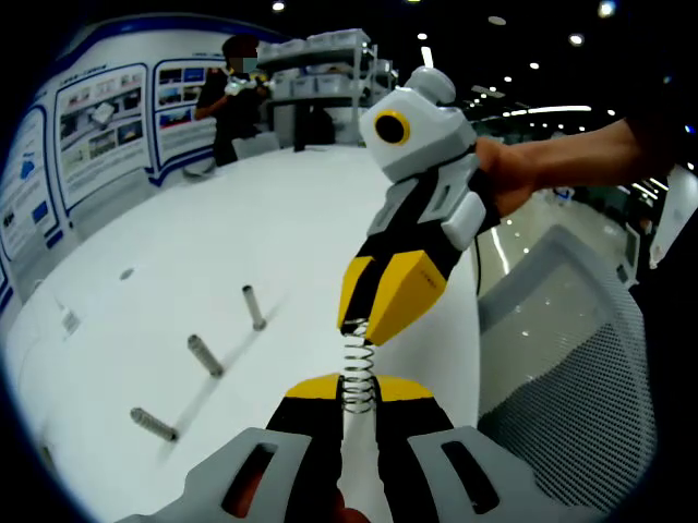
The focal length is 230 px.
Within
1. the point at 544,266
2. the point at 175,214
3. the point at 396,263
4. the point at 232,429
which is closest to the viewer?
the point at 396,263

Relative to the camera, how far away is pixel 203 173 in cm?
76.7

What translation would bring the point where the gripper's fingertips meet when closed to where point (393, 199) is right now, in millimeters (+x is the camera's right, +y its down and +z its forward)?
(27, -109, 53)

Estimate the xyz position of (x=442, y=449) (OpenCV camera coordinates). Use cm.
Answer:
(2.5, 5.1, 4.6)

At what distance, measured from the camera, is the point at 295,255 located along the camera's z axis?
36.3 cm

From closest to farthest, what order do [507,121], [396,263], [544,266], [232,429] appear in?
1. [396,263]
2. [232,429]
3. [544,266]
4. [507,121]

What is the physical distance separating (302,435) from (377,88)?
11.436 ft

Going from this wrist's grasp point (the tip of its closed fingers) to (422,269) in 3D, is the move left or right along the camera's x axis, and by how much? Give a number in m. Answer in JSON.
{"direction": "right", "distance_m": 0.029}

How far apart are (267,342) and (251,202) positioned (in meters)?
0.454

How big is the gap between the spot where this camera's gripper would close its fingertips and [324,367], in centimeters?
10.7

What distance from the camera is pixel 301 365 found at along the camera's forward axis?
0.690 feet

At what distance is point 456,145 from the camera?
12.7 cm

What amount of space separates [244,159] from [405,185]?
1371mm

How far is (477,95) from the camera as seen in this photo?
13.888 feet

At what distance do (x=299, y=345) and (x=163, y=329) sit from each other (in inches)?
7.52

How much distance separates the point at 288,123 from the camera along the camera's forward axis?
2744 millimetres

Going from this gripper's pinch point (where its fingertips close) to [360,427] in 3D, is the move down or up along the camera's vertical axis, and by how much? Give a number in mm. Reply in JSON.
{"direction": "down", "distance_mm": 78}

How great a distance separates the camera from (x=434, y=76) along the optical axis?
11.6 centimetres

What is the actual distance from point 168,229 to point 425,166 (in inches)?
23.26

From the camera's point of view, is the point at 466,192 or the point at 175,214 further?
the point at 175,214

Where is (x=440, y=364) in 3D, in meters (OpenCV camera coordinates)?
(0.091, 0.102, 0.214)

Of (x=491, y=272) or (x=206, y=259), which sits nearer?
(x=206, y=259)

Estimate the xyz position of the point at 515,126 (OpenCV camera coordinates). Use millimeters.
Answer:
(4267, -3683, 4110)

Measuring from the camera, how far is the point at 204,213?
50.9 centimetres

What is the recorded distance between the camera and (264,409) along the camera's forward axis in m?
0.168

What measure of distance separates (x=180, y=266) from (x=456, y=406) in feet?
1.468
